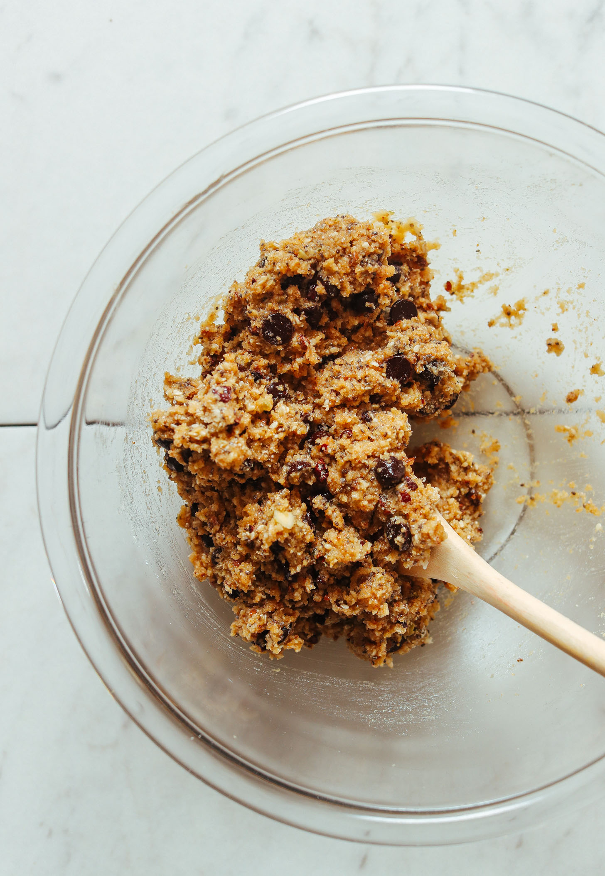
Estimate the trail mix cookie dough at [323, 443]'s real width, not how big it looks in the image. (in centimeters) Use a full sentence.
The trail mix cookie dough at [323, 443] measures 11.9 cm across.
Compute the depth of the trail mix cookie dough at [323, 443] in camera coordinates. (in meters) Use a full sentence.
Seen from the camera, the trail mix cookie dough at [323, 443] lies at a depth of 0.295 m.
